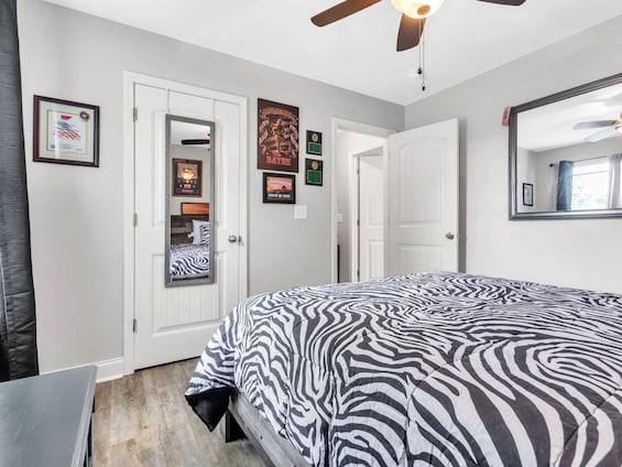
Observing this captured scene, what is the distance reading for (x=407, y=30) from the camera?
1906 mm

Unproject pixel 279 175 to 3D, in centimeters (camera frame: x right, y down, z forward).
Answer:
(-29, -51, 292)

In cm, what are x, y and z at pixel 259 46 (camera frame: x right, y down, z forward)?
(-40, -145, 255)

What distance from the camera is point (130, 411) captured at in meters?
1.78

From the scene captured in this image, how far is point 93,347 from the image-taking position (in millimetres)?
2182

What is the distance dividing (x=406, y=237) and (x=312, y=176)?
1.21 meters

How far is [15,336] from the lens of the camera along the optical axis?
1.47 metres

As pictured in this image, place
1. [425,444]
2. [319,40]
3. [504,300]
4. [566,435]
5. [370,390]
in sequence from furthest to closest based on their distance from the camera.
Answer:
[319,40] > [504,300] > [370,390] > [425,444] > [566,435]

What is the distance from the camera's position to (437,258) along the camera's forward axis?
3.18 m

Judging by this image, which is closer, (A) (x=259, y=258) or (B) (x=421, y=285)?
(B) (x=421, y=285)

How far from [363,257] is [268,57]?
9.16ft

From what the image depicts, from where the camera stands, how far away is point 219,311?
265 centimetres

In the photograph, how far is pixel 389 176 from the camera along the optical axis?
3695mm

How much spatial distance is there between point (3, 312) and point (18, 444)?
4.03 feet

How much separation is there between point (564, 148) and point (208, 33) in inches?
108

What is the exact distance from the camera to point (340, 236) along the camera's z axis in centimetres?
475

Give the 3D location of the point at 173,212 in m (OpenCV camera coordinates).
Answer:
(-1.03, -0.16, 2.43)

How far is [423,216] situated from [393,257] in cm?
58

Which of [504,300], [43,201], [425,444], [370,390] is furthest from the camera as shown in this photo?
[43,201]

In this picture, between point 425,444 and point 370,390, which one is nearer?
point 425,444

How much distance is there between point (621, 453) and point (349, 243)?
165 inches

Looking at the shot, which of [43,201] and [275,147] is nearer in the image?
[43,201]

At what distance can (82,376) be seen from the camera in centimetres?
80
